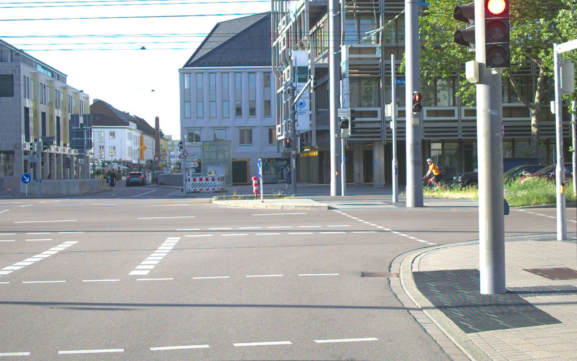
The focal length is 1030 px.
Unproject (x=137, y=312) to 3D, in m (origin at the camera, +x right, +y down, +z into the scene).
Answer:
(-1.50, 1.36, 10.38)

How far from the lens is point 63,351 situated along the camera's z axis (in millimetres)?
8288

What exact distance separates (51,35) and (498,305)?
25.7 metres

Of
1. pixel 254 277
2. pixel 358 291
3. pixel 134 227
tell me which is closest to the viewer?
pixel 358 291

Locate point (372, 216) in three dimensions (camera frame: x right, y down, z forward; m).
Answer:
(2.17, 0.99, 25.87)

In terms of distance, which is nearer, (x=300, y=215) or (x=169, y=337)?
(x=169, y=337)

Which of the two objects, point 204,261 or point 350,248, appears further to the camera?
point 350,248

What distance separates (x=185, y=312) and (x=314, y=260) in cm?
540

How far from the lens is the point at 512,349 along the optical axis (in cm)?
828

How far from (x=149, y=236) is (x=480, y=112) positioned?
49.6 m

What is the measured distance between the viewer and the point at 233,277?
1328 cm

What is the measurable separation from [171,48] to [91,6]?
164 inches

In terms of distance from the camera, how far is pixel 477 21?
197 ft

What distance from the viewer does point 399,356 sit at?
8.07 meters

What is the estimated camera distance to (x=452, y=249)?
57.2ft

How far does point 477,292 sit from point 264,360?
4.43 metres

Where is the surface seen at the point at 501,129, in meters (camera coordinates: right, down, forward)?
(14.09, -3.09, 67.54)

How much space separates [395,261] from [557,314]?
565 centimetres

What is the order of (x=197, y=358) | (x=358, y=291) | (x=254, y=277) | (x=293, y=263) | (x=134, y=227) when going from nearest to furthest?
(x=197, y=358), (x=358, y=291), (x=254, y=277), (x=293, y=263), (x=134, y=227)

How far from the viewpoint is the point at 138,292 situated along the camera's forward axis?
38.8 feet

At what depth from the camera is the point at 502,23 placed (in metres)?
58.9

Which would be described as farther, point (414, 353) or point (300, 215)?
point (300, 215)

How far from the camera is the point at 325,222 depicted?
24.4 meters
